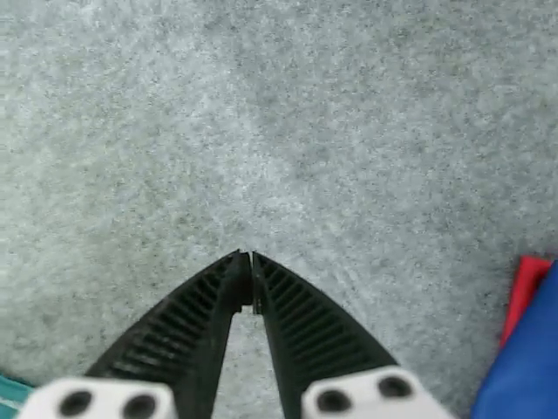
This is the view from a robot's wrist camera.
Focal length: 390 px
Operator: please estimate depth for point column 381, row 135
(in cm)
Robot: Approximately 23.7 centimetres.
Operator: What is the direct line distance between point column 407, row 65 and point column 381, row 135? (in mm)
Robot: It's about 42 millimetres.
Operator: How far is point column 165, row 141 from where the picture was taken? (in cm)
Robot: It's 26.6 centimetres away.
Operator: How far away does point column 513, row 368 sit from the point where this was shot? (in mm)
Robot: About 222 millimetres from the camera.
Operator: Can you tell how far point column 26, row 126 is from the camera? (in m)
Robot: Close to 0.287 metres.
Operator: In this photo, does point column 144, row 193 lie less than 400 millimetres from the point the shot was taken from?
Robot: Yes
